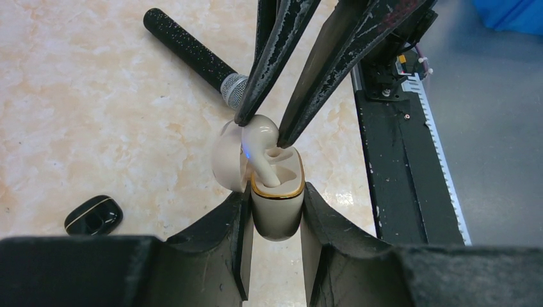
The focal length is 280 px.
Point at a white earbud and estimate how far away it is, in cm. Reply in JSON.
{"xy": [260, 131], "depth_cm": 10.1}
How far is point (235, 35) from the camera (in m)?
0.49
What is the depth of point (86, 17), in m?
0.46
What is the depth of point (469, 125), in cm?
47.0
